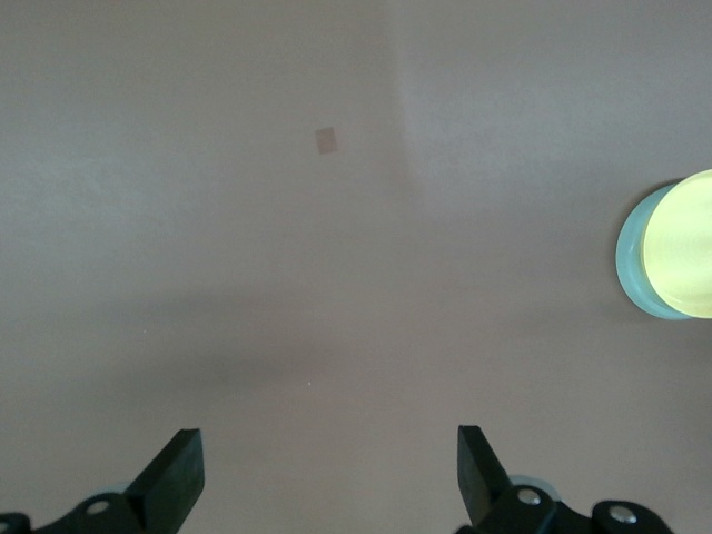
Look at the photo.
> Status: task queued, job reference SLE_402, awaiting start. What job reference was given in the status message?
The job reference is SLE_402.
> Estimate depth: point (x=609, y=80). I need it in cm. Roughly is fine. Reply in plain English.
Close to 53 centimetres.
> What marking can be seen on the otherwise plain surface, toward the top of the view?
A small brownish square patch
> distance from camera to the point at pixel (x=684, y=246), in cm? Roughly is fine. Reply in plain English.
It's 55 centimetres away.
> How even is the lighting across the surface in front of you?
It's uneven, with soft shadows and slightly brighter patches on the surface.
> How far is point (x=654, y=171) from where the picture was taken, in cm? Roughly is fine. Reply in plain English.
Point (x=654, y=171) sits about 55 centimetres away.
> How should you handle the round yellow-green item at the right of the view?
Approach it slowly and grip it gently by its edge, so that it doesn't slide off the blue item beneath it.
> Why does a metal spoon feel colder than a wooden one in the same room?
Metal conducts heat away from your hand faster than wood does, so it feels colder even at the same temperature.
